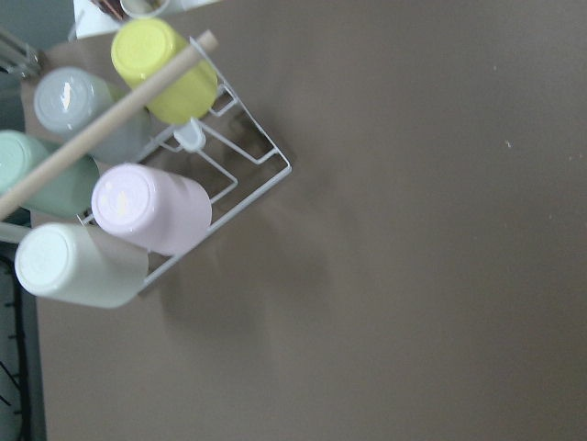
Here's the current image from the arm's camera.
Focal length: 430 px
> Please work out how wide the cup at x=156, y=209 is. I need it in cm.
Best guess: 6.2 cm.
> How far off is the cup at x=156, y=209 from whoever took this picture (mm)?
Roughly 319 mm from the viewpoint.
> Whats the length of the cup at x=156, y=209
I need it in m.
0.099 m.
